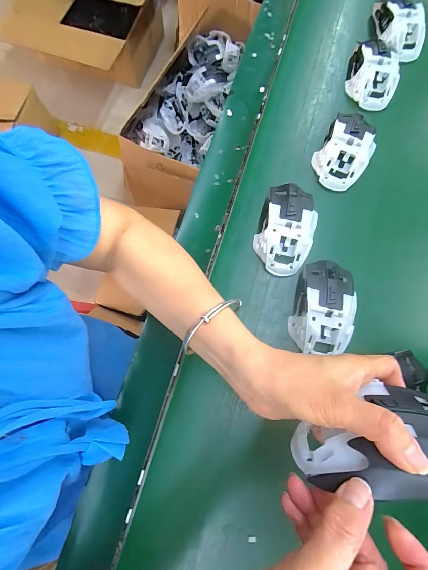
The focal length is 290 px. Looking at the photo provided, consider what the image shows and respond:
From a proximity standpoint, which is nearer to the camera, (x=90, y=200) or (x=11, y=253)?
(x=11, y=253)

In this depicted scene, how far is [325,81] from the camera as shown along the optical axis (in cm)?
42.5

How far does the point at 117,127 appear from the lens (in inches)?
49.72

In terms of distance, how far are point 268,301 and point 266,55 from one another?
0.39 m

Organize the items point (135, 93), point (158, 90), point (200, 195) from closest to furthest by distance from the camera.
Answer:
point (200, 195)
point (158, 90)
point (135, 93)

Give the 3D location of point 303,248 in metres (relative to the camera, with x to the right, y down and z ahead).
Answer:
(0.105, -0.043, 0.335)

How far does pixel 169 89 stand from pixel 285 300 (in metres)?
0.73

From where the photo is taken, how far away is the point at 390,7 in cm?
42.3

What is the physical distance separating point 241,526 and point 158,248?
29.0 centimetres

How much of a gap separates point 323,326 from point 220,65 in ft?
2.54

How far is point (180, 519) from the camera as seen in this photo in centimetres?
29.8

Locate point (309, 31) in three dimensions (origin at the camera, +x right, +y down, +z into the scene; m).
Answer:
(0.154, -0.409, 0.459)

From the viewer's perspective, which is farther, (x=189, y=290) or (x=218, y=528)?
(x=218, y=528)

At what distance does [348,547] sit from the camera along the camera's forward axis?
0.481 ft

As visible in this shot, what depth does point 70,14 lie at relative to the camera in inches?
45.44

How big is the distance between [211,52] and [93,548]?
0.97 m

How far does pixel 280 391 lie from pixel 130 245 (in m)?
0.19

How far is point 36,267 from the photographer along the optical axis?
190 millimetres

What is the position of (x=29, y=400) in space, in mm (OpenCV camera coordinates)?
(-126, 79, 194)

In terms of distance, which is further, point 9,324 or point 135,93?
point 135,93

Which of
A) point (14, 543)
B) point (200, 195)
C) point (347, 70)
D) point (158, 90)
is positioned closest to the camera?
point (14, 543)

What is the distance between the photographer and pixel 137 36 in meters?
1.05

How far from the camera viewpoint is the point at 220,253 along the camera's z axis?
14.41 inches
